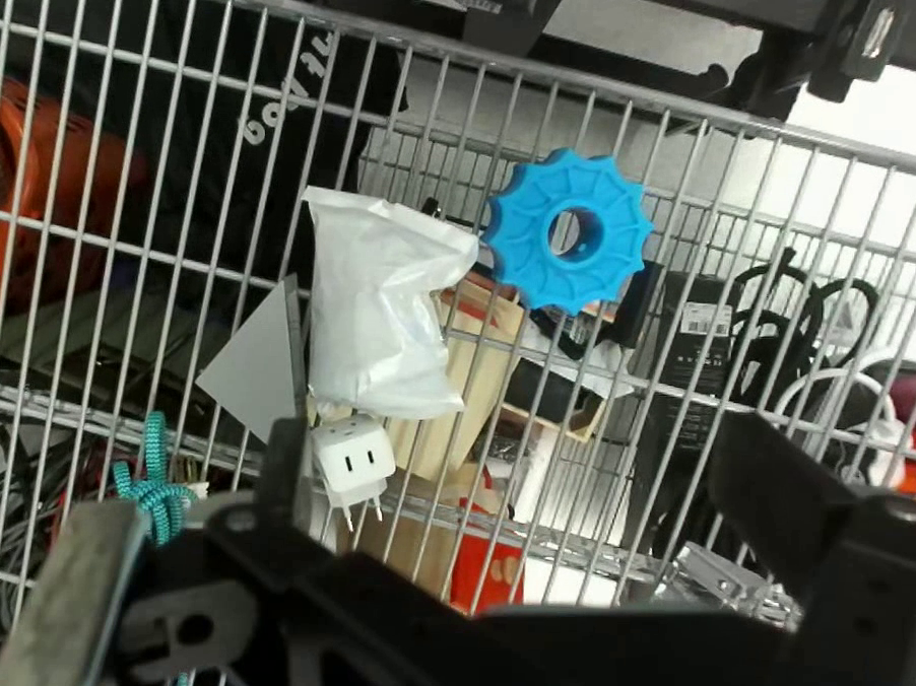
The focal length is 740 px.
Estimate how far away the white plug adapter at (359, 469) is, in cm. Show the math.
Real size ≈ 4.3 cm
Edge pixels: (324, 481), (394, 458)
Apparent size = √((394 − 324)² + (481 − 458)²) = 74 px
Depth = focal length × real size ÷ apparent size = 740 × 4.3 ÷ 74 = 43.0 cm
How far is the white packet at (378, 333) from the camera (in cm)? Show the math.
Real size ≈ 11.8 cm
Edge pixels: (371, 412), (392, 204)
Apparent size = √((392 − 371)² + (412 − 204)²) = 209 px
Depth = focal length × real size ÷ apparent size = 740 × 11.8 ÷ 209 = 41.8 cm
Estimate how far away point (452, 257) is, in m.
0.393
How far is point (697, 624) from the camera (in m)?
0.095
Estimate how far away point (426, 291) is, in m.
0.406
